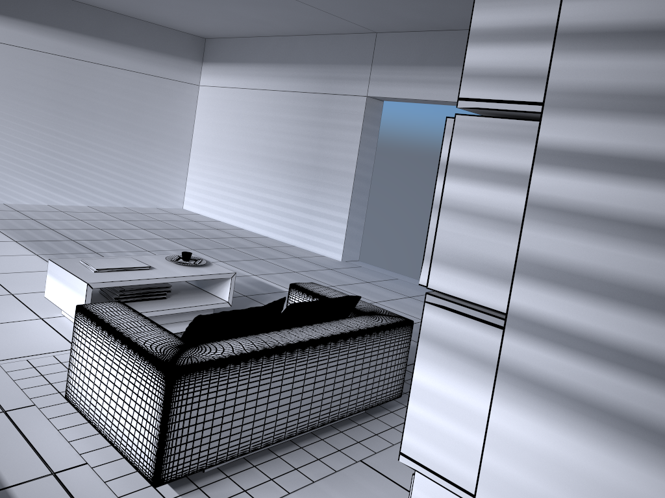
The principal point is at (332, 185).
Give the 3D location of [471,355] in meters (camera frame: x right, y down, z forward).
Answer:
(0.30, 0.37, 1.24)

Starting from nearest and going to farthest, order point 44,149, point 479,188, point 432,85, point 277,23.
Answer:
point 479,188
point 432,85
point 277,23
point 44,149

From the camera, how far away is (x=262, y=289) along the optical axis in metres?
5.65

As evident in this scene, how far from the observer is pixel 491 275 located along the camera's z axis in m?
1.22

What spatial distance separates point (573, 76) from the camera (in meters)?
0.94

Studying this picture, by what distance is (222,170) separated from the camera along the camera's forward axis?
376 inches

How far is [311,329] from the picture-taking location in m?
2.95

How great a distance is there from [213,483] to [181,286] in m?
2.53

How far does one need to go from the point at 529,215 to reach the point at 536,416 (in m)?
0.33

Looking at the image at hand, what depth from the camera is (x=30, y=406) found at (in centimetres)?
284

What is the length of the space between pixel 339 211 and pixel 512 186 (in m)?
6.54

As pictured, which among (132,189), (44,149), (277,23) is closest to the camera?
(277,23)

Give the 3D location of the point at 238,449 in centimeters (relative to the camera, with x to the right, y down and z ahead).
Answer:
(-42, 116, 252)

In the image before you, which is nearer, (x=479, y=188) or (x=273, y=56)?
(x=479, y=188)

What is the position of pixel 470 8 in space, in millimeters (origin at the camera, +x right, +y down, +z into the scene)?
(1369, -1755, 5677)

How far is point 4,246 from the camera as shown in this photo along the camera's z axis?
5799mm

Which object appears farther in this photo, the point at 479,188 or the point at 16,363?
the point at 16,363

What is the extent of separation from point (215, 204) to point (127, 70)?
8.46 feet

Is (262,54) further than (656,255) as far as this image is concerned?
Yes

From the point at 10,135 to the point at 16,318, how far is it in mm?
5007

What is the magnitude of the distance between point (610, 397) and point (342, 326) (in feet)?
7.41

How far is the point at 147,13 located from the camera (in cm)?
854

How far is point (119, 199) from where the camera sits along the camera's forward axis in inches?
370
